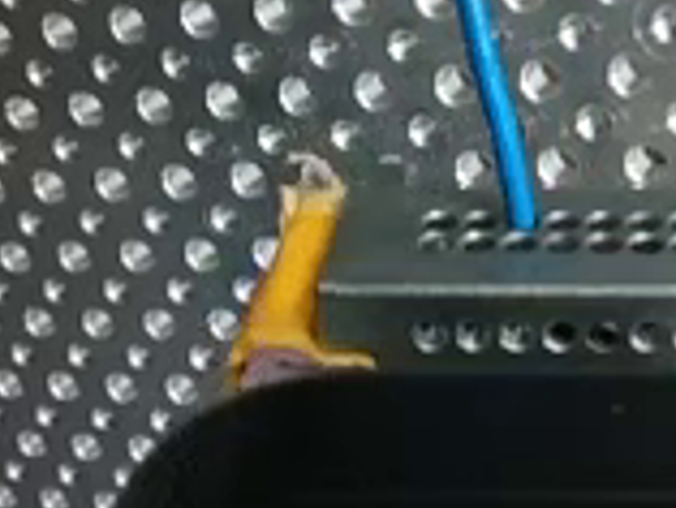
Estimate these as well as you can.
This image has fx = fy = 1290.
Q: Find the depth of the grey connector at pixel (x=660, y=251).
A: roughly 115 mm
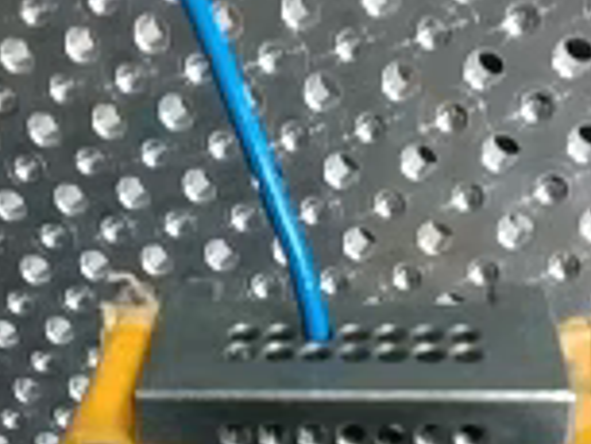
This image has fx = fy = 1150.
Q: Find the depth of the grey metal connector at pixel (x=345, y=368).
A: roughly 116 mm
